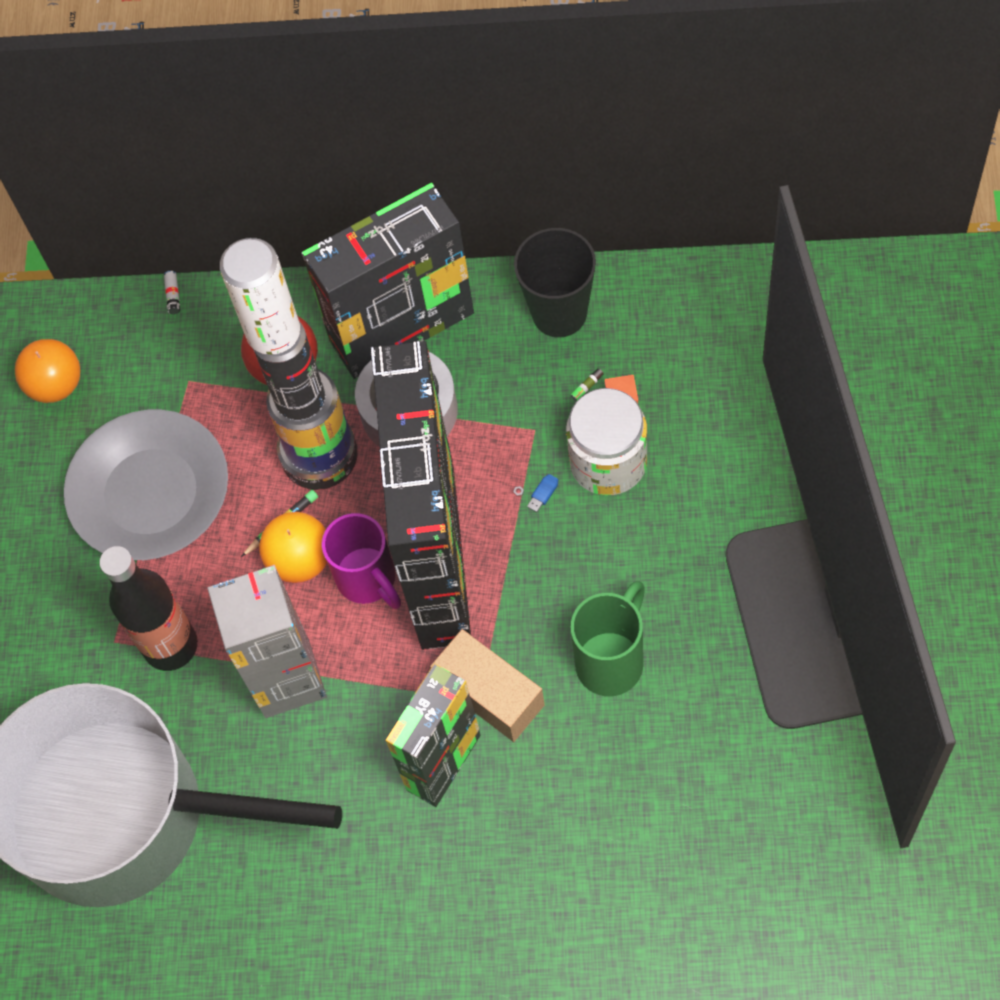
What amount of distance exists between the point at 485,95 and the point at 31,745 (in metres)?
0.903

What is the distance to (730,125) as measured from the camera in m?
2.374

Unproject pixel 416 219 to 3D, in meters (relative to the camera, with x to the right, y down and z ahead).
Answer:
(-0.087, -0.292, 2.070)

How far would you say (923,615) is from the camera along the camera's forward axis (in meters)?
2.054

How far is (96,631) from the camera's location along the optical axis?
6.937ft

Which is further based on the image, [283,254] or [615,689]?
[283,254]

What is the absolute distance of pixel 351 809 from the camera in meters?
2.013

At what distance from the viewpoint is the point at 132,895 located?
1977 mm

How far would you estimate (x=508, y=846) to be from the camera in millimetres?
1986

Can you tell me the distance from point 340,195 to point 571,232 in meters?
0.459

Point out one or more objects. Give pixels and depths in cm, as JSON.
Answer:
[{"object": "jar", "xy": [607, 441], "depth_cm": 204.9}, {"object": "plate", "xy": [146, 484], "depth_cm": 217.7}]

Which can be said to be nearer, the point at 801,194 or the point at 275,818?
the point at 275,818

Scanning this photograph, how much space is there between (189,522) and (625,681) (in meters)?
0.508

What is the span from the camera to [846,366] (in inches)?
85.78

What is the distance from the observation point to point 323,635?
2093mm

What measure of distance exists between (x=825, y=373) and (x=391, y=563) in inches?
21.49

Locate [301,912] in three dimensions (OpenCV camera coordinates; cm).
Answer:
(-19.7, 41.0, 197.4)

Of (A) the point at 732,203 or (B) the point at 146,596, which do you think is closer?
(B) the point at 146,596
